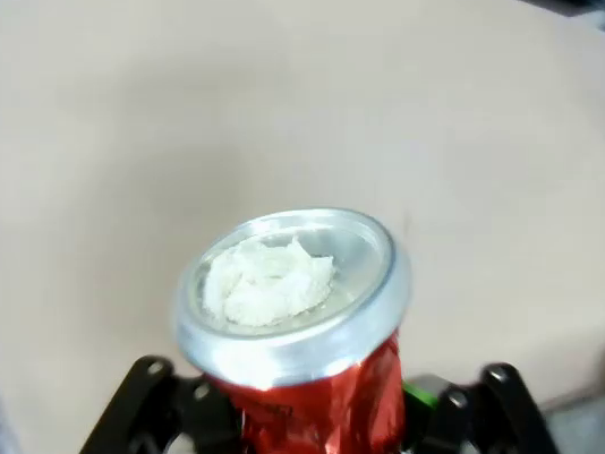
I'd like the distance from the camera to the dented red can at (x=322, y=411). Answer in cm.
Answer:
8.7 cm
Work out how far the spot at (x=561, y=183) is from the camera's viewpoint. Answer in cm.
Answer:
26.4 cm
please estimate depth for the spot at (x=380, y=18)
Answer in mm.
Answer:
226 mm
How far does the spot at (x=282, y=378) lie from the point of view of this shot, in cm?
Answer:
8.3 cm
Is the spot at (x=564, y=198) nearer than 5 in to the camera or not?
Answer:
no
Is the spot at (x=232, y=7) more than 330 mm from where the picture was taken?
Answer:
no
